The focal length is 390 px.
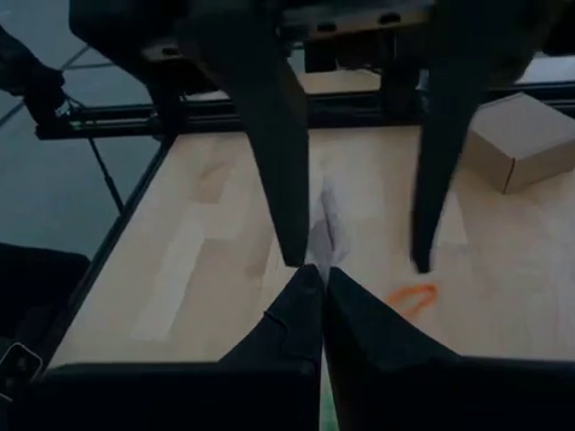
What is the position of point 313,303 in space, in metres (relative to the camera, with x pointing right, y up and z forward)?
(0.005, -0.018, 0.079)

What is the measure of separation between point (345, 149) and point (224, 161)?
18.1 centimetres

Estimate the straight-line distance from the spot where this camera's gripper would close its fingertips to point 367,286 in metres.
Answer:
0.30

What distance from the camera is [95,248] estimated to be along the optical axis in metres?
0.49

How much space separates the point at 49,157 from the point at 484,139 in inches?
86.36

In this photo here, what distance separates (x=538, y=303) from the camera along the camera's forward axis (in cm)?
36.2

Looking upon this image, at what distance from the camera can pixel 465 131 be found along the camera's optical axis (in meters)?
0.10

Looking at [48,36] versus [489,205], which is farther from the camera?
[48,36]

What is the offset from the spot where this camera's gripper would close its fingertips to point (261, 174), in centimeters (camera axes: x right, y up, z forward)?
(-1.6, 3.2, 0.9)

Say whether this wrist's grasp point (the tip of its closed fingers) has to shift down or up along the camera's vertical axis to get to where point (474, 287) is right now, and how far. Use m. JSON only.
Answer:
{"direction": "down", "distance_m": 0.052}

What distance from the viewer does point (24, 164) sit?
6.640ft

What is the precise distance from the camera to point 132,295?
0.43m

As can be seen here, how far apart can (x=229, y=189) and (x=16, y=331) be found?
0.29m

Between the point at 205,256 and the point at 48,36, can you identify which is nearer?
the point at 205,256

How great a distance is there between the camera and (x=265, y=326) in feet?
0.23

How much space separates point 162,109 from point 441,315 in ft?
1.69

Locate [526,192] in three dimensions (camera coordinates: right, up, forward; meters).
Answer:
(0.280, 0.027, 0.459)

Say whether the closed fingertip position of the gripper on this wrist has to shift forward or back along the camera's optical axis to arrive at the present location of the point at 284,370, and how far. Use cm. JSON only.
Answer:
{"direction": "back", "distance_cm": 7.4}

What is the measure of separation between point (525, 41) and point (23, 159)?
2485 mm

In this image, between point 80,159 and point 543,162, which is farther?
point 80,159

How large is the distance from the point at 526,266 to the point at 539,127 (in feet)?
0.58

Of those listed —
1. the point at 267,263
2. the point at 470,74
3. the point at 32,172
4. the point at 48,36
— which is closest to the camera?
the point at 470,74

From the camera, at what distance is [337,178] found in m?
0.52

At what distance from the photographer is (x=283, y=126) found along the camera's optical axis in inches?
4.55

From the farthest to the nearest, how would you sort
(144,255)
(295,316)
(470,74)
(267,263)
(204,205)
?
(204,205), (144,255), (267,263), (470,74), (295,316)

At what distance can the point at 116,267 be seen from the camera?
464 millimetres

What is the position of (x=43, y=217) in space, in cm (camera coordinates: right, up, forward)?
(-108.7, -0.8, 169.0)
